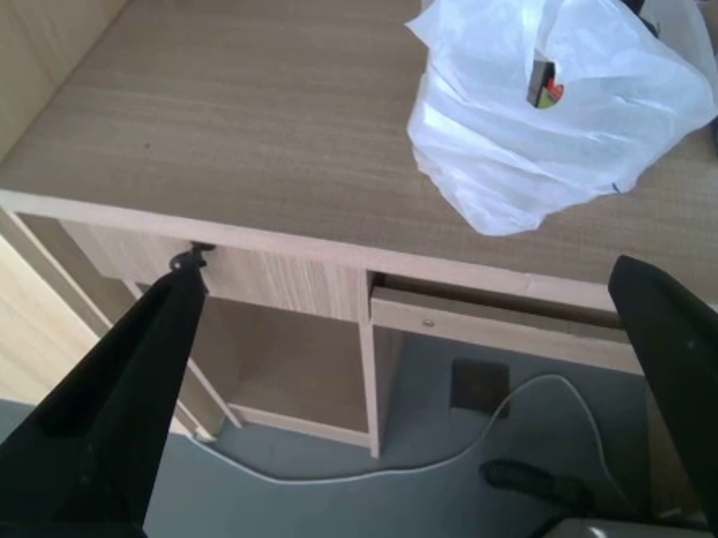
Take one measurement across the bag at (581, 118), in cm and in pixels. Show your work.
Real size: about 19.5 cm
Opposite edges: (410, 118), (715, 118)
Size in the image = 715 - 410 = 305 px
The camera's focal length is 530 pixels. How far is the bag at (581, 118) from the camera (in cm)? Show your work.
Distance from the camera = focal length * real size / size in the image = 530 * 19.5 / 305 = 33.9 cm
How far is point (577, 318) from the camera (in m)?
0.479
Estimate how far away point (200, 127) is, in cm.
45.9
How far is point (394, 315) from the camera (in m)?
0.498
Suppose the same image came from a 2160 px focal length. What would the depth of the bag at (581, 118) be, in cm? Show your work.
Distance from the camera = focal length * real size / size in the image = 2160 * 19.5 / 305 = 138.1 cm
